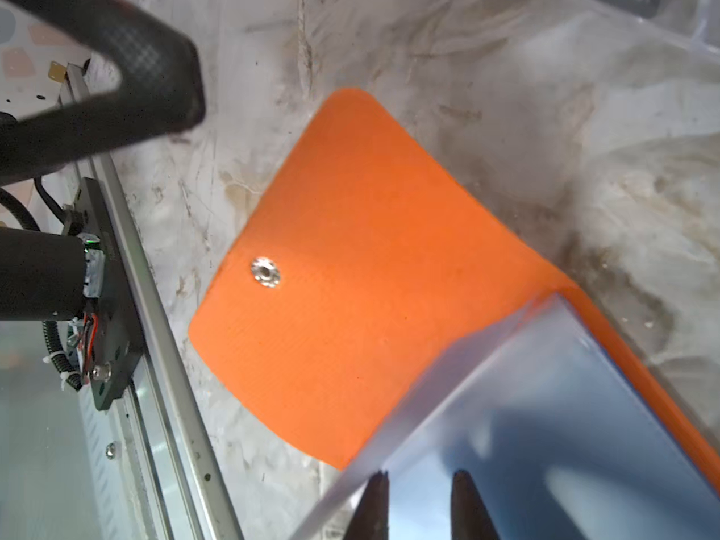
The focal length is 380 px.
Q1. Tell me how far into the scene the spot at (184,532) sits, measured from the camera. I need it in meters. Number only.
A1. 0.227

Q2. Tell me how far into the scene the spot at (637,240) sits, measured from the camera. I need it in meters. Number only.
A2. 0.088

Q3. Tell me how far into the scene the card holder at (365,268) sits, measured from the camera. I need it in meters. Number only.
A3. 0.101

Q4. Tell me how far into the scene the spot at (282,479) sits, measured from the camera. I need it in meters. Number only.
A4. 0.175

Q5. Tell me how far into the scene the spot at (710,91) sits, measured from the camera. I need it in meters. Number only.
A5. 0.080

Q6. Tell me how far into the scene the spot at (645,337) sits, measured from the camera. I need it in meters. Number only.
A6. 0.085

